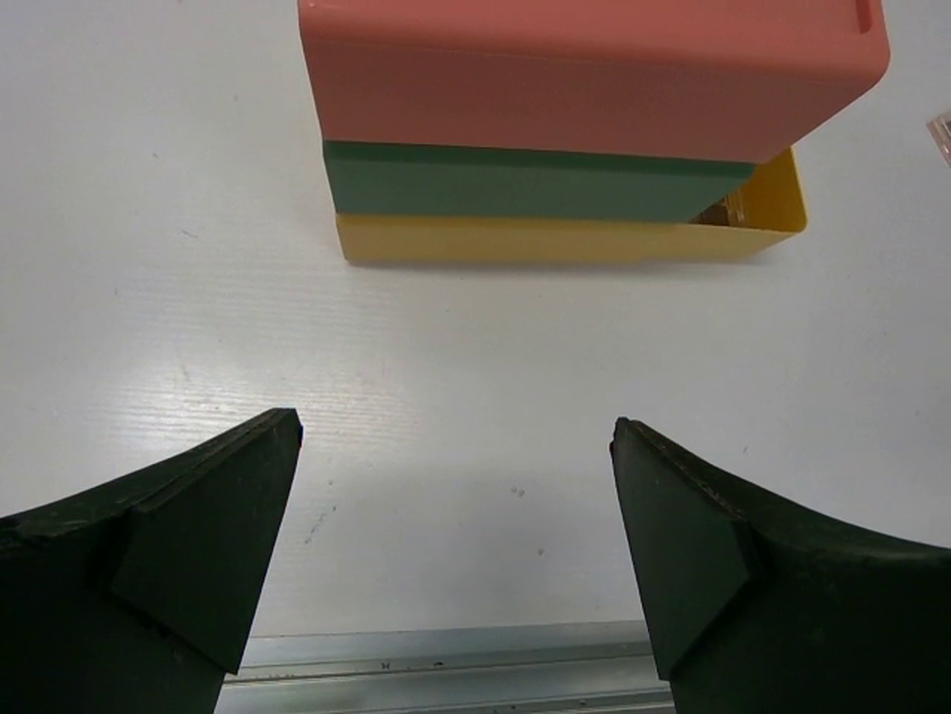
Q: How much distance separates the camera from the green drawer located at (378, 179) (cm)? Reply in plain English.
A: The estimated depth of the green drawer from the camera is 25.7 centimetres.
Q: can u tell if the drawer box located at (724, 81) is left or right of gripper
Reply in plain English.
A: Relative to the end effector, the drawer box located at (724, 81) falls on the right.
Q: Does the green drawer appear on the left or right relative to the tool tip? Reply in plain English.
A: For alignment with the green drawer, the direction of travel is left.
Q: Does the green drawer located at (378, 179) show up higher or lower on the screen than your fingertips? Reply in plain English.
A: The green drawer located at (378, 179) is higher in the image.
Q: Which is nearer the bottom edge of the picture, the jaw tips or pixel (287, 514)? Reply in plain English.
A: Pixel (287, 514) is closer to the bottom edge than the jaw tips.
